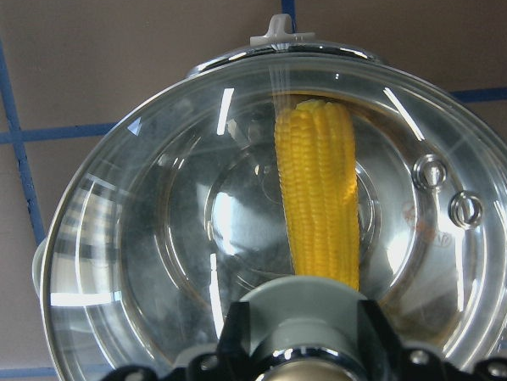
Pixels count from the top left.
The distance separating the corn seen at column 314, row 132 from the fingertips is 11 centimeters.
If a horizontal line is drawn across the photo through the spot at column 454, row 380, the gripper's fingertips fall above it.
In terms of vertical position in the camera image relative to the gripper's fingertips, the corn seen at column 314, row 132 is further up.
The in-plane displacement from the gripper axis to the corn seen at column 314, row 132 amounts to 1 centimeter to the right and 8 centimeters up.
